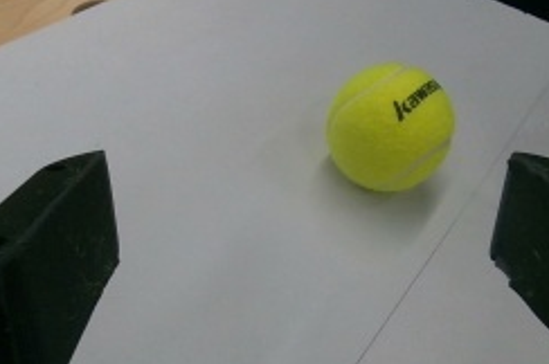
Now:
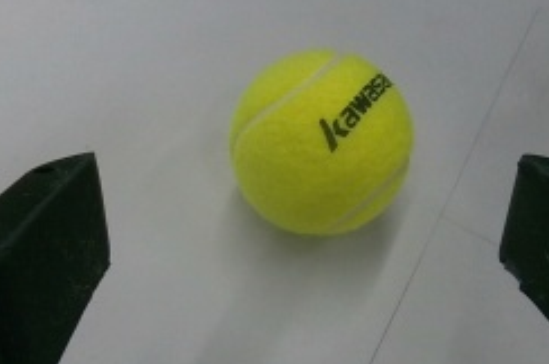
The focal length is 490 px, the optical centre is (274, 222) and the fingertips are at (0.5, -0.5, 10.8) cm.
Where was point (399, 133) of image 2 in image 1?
[444, 117]
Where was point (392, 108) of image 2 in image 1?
[441, 101]
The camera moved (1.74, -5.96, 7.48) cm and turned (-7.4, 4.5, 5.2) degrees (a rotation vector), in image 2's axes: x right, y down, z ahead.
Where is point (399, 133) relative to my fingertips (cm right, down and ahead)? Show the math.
In image 1: (444, 117)
Lens distortion: small
Corrected for the turn = (444, 117) rotated by (7.4, -4.5, -5.2) degrees = (394, 38)
Disparity in y = 38 - 133 = -95 px
Pixels from centre = 38 - 222 = -184 px
Depth = (focal length · move down - pixels from centre · move ahead) / disparity = (490 · (-5.96) - (-184) · 7.48) / (-95) = (-2920.4 - (-1376.32)) / (-95) = -1544.08 / (-95) = 16.3 cm
Right of the camera = (x - centre x) · depth / focal length = (399 - 274) · 16.3 / 490 = 4.2 cm
Down from the camera = (y - centre y) · depth / focal length = (133 - 222) · 16.3 / 490 = -3.0 cm
Offset = (right, down, depth) - fingertips = (4.2, -3.0, 16.3) - (0.5, -0.5, 10.8) = (3.7, -2.5, 5.5) cm
Would the fingertips close on that exact spot? no
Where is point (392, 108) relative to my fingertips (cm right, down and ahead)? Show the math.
In image 1: (441, 101)
Lens distortion: small
Corrected for the turn = (441, 101) rotated by (7.4, -4.5, -5.2) degrees = (391, 21)
Disparity in y = 21 - 108 = -87 px
Pixels from centre = 21 - 222 = -201 px
Depth = (focal length · move down - pixels from centre · move ahead) / disparity = (490 · (-5.96) - (-201) · 7.48) / (-87) = (-2920.4 - (-1503.48)) / (-87) = -1416.92 / (-87) = 16.3 cm
Right of the camera = (x - centre x) · depth / focal length = (392 - 274) · 16.3 / 490 = 3.9 cm
Down from the camera = (y - centre y) · depth / focal length = (108 - 222) · 16.3 / 490 = -3.8 cm
Offset = (right, down, depth) - fingertips = (3.9, -3.8, 16.3) - (0.5, -0.5, 10.8) = (3.4, -3.3, 5.5) cm
Would the fingertips close on that exact spot? no
